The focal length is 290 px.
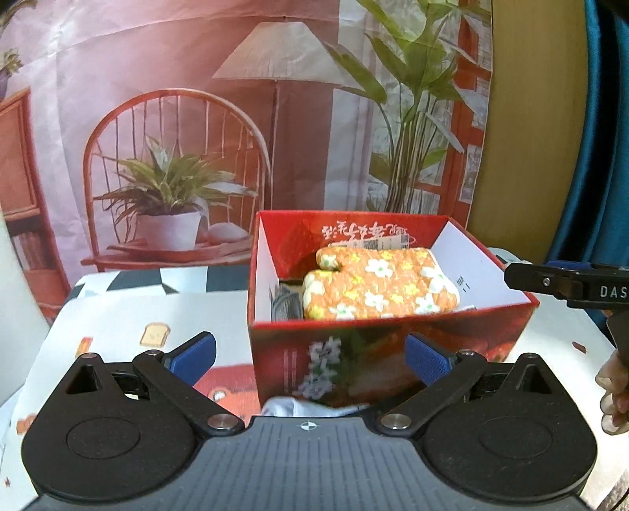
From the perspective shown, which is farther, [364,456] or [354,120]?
[354,120]

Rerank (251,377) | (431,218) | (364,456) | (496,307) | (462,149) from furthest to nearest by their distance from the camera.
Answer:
1. (462,149)
2. (431,218)
3. (251,377)
4. (496,307)
5. (364,456)

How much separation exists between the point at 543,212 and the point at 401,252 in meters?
0.496

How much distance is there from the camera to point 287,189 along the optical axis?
53.7 cm

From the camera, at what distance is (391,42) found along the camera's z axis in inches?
16.15

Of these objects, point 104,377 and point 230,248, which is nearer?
point 104,377

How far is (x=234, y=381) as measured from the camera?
0.283 metres

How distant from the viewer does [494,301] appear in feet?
0.930

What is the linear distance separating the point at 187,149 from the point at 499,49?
2.293 ft

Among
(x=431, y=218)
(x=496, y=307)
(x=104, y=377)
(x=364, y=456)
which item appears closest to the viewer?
(x=364, y=456)

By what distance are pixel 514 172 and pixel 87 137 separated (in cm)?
90.9

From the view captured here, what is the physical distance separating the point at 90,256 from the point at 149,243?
0.160 meters

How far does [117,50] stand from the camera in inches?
12.52

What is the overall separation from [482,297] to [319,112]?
39.6 centimetres

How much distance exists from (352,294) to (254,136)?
0.331 m

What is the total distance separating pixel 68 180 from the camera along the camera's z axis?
0.415m

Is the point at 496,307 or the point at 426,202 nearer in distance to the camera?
the point at 496,307

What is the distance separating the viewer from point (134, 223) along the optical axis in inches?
19.69

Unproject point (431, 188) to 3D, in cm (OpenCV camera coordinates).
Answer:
(26.5, -16.5, 58.2)

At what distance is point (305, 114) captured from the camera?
46.6 centimetres

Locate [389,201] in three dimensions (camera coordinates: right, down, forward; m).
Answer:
(0.165, -0.130, 0.584)

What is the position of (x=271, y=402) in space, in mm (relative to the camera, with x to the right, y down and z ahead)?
(-33, 119, 231)

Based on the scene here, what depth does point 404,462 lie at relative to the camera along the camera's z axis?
0.045 meters
